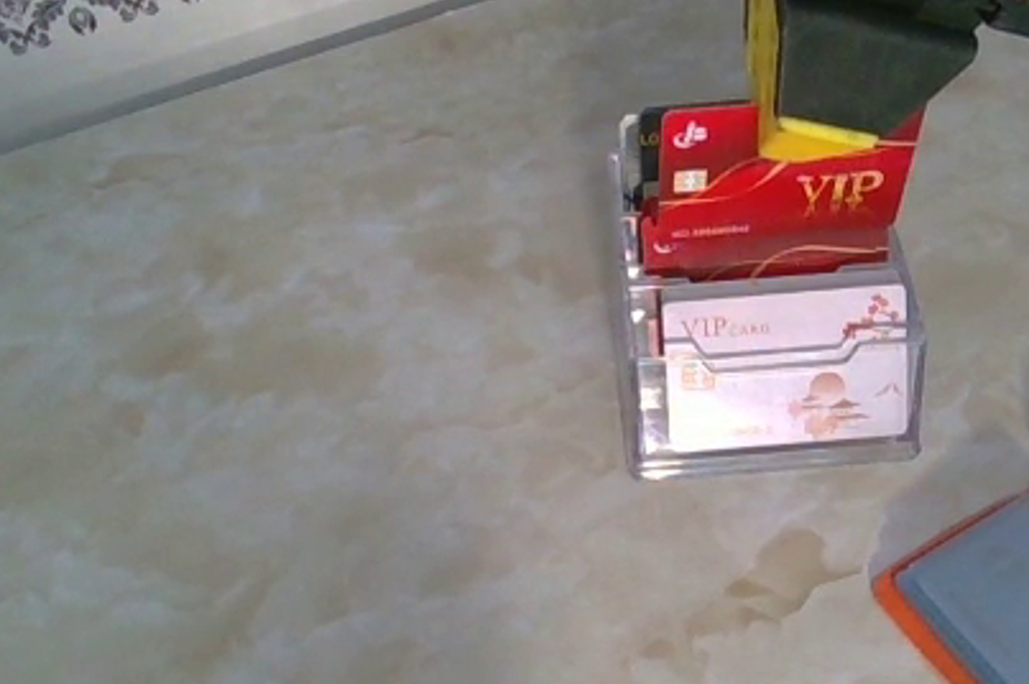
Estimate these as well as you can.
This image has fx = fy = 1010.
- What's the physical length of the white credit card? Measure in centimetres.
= 8.5
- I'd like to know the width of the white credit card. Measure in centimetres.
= 5.3
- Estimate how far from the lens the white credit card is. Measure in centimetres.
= 35.9
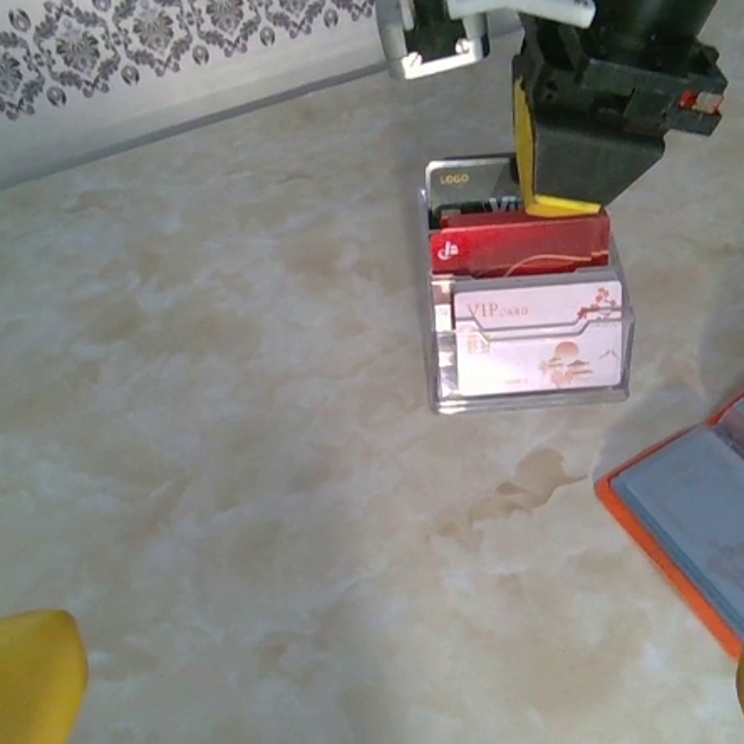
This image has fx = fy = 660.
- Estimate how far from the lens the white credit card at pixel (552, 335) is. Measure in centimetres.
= 34.1
